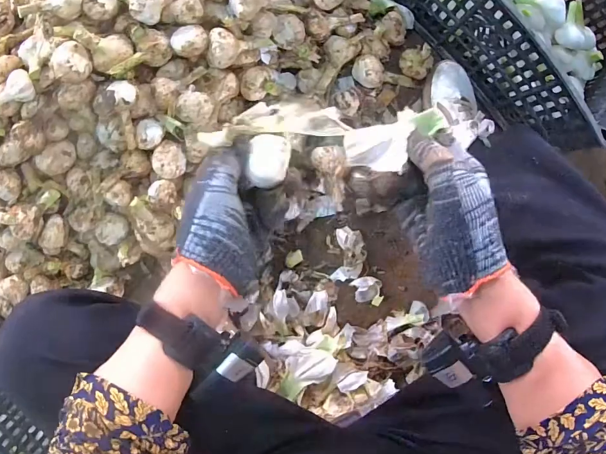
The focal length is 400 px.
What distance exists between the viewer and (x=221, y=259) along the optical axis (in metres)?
0.282

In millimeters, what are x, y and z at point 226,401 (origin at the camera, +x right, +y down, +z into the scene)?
(-70, 171, 357)

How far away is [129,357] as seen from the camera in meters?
0.259

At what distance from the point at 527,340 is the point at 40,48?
63.9 centimetres

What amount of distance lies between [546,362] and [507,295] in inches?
2.41

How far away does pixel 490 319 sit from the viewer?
24.5 centimetres

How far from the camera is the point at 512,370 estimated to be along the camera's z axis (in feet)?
0.792

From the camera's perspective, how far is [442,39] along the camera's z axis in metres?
0.587

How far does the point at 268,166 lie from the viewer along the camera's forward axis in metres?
0.313

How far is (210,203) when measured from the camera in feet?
0.918

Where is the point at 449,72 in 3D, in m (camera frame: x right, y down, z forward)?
(0.250, -0.250, 0.581)

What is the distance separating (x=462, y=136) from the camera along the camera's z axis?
543 mm

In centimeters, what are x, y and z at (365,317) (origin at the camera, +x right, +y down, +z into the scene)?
(11.1, 15.1, 65.7)

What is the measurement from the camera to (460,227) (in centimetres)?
23.5

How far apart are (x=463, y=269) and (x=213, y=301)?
17.8cm

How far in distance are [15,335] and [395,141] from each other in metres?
0.338
